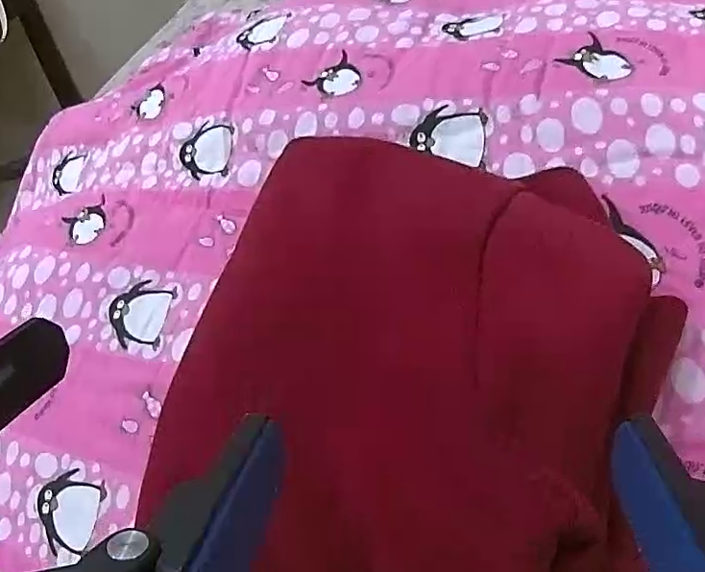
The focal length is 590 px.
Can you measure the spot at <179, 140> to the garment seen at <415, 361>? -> 12.7 in
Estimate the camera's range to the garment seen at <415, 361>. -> 8.7 in
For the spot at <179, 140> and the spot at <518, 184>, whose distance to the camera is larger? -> The spot at <179, 140>
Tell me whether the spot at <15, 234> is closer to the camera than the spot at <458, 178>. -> No
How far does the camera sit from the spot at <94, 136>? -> 20.7 in
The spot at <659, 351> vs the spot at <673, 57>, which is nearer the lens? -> The spot at <659, 351>
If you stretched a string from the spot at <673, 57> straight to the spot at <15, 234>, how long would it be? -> 22.5 in
